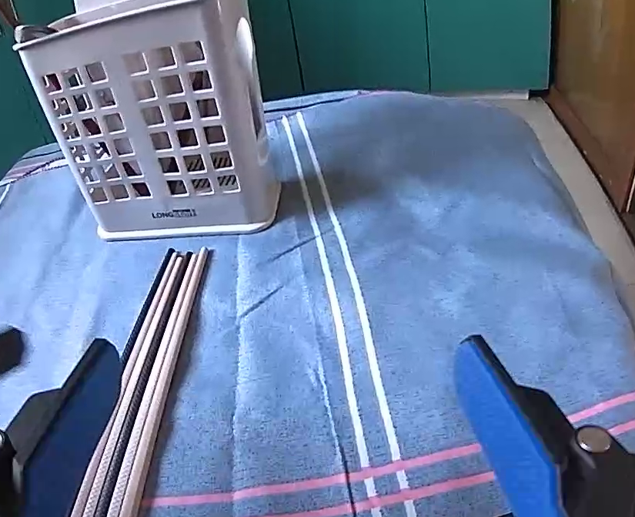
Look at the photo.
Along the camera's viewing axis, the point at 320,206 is 32.1 centimeters out.
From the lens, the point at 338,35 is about 137.4 centimeters away.
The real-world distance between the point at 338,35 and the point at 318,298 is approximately 132.5 centimeters.
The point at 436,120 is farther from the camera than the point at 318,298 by 11.4 centimeters.
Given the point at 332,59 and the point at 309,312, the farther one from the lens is the point at 332,59.
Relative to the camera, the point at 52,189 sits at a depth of 39.2 centimeters.
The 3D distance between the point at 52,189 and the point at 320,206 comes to 26.1 centimeters.
